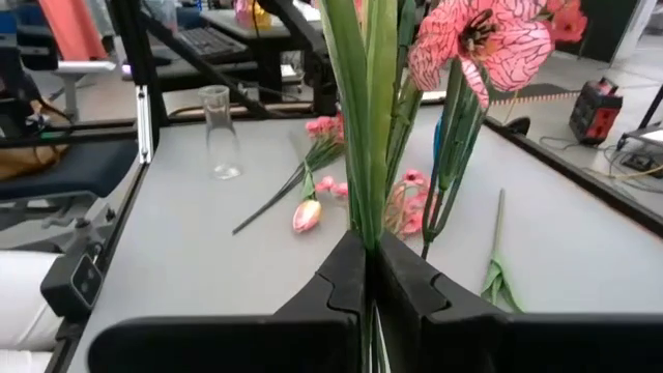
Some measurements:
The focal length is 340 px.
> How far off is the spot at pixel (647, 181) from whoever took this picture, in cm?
Approximately 261.2 centimeters.
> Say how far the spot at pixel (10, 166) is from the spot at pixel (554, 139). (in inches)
Approximately 154.2 inches.
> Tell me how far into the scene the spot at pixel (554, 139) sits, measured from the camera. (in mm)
Approximately 3269 millimeters.
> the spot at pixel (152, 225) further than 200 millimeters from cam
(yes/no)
Yes.
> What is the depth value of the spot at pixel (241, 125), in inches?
Approximately 30.7 inches.
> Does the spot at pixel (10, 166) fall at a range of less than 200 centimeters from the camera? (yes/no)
Yes.
